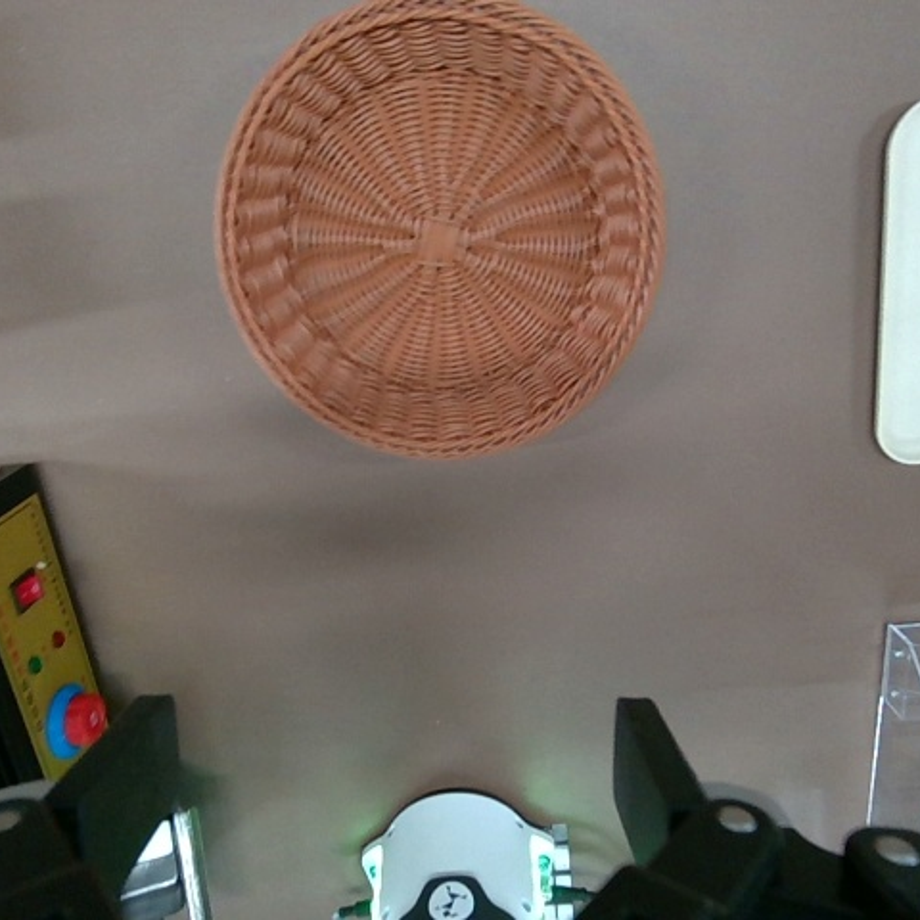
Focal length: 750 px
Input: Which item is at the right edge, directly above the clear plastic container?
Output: A white object with rounded corners is further up the right edge, above the clear container.
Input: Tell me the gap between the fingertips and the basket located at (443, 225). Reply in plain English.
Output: That's about 420 mm.
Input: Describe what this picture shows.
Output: A round woven basket sits on a grey-brown surface, with a yellow and black control panel at the left, a white object and a clear plastic container at the right, and black gripper fingers and a white device with green lights at the bottom.
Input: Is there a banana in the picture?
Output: No, there is no banana in view.
